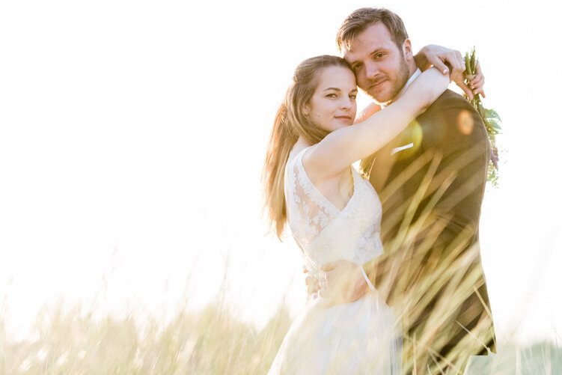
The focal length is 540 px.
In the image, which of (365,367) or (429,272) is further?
(429,272)

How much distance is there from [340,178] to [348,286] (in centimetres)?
68

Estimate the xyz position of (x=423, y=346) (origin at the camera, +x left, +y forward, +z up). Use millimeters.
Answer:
(-714, 2708, -796)

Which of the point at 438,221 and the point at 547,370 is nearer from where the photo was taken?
the point at 547,370

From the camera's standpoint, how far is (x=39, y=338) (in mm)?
2473

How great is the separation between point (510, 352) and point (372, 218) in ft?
4.46

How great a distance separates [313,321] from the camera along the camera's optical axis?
9.75 ft

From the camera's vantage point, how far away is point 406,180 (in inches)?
131

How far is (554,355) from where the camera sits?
7.66 feet

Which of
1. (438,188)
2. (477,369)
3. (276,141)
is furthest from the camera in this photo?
(276,141)

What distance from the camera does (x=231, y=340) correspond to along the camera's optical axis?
2.23 metres

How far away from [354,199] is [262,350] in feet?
4.24

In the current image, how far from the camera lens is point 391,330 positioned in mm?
2806

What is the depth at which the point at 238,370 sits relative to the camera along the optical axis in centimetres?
218

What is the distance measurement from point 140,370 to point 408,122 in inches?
82.7

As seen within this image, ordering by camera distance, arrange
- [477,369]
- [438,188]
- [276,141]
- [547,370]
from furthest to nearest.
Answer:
[276,141], [438,188], [477,369], [547,370]

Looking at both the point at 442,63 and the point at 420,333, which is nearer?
the point at 420,333

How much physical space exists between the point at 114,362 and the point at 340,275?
4.89ft

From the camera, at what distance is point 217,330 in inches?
87.3

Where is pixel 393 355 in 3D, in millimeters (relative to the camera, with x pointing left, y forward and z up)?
(-590, 2834, -880)

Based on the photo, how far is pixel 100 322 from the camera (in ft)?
8.18

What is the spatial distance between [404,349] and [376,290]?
0.37 metres

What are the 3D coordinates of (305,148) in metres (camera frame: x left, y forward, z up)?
(-0.16, 3.60, 0.26)
